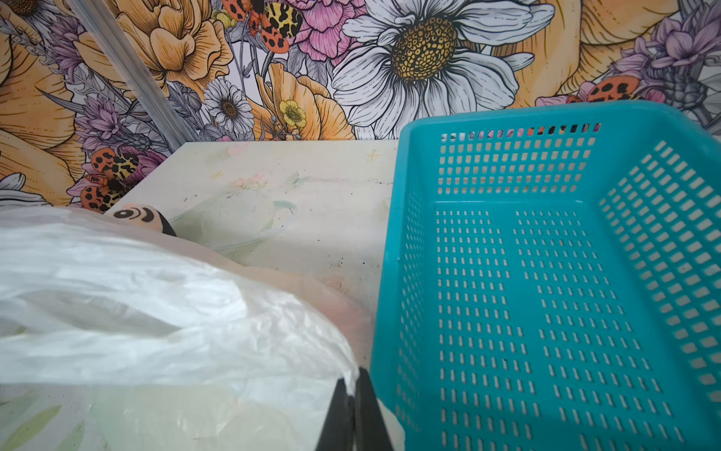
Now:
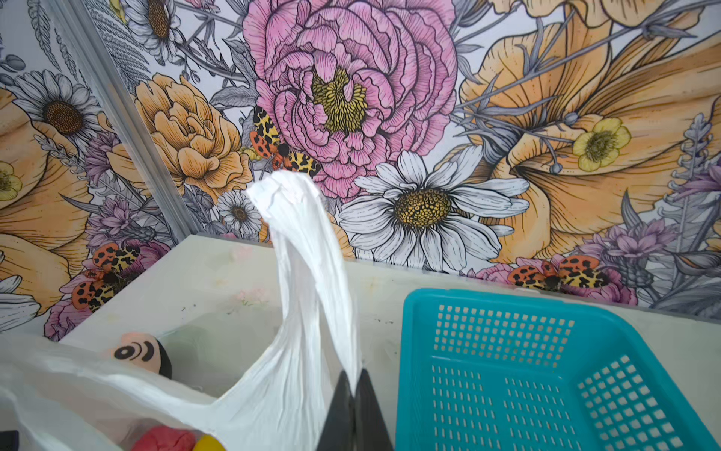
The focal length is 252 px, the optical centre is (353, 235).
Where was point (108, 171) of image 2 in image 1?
[82, 66]
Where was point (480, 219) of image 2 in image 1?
[493, 50]
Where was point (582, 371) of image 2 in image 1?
[606, 185]
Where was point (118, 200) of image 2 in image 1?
[101, 100]
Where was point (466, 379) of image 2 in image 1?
[473, 217]
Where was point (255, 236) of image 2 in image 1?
[250, 135]
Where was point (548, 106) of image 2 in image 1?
out of view
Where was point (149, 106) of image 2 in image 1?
out of view
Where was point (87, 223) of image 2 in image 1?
[75, 124]
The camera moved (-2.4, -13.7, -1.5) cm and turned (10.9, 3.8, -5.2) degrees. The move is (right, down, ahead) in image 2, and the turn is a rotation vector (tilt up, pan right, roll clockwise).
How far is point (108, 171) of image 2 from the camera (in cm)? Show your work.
Same point in image 1: (82, 66)
Lens distortion: small, but non-square pixels can throw off triangulation
Depth by eye ≈ 52.9 cm
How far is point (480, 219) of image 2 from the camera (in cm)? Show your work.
Same point in image 1: (493, 50)
Lens distortion: small, but non-square pixels can throw off triangulation
Depth by eye ≈ 45.2 cm
